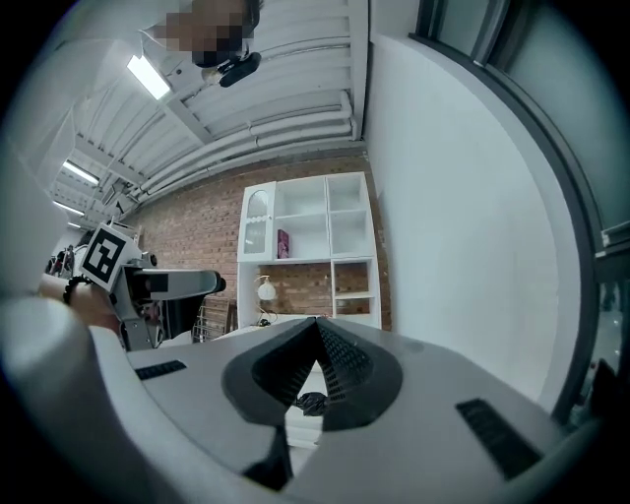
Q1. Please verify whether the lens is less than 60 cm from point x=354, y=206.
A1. no

